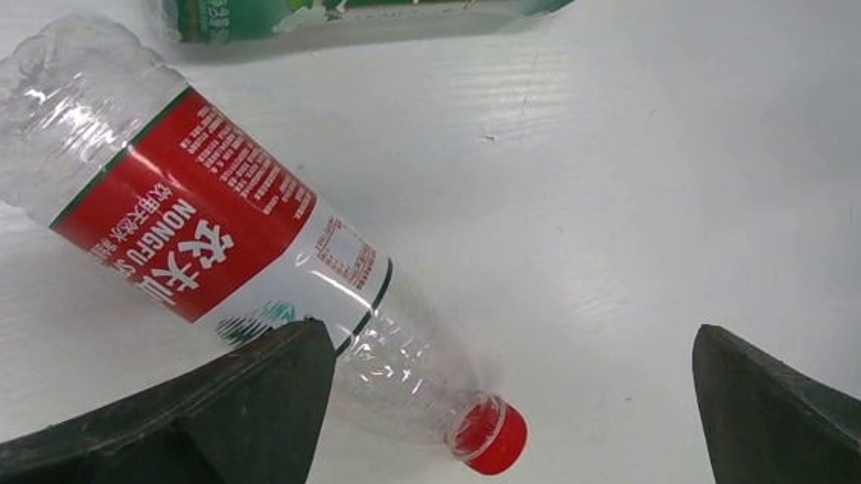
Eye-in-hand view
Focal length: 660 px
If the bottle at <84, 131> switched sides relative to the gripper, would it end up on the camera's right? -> yes
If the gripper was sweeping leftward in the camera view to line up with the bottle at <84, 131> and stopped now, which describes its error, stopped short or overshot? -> stopped short
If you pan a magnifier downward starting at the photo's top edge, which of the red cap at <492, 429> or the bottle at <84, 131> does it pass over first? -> the bottle
